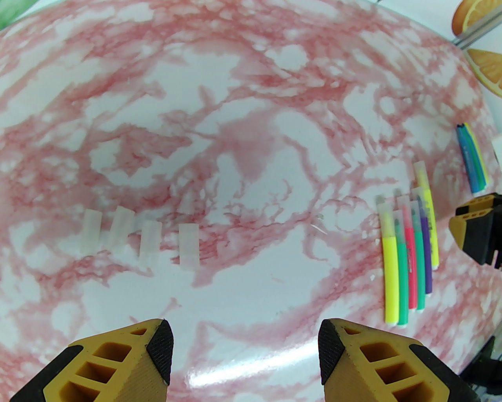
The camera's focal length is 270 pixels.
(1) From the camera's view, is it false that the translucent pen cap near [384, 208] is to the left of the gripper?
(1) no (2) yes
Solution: (2) yes
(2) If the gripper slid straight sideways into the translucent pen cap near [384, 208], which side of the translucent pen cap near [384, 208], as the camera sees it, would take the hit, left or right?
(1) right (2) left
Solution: (2) left
